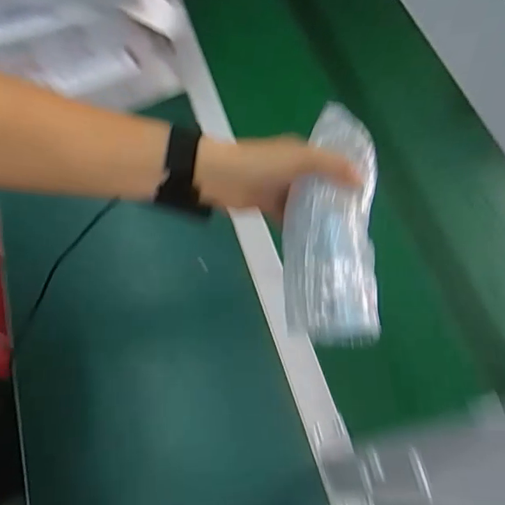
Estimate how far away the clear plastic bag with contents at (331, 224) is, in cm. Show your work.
Endpoints: (327, 102), (333, 346)
Real span ≈ 19.9 cm
Span in pixels = √((333 - 327)² + (346 - 102)²) = 244 px
Focal length ≈ 470 px
Distance from the camera = focal length × real span / span in pixels = 470 × 19.9 / 244 = 38.3 cm
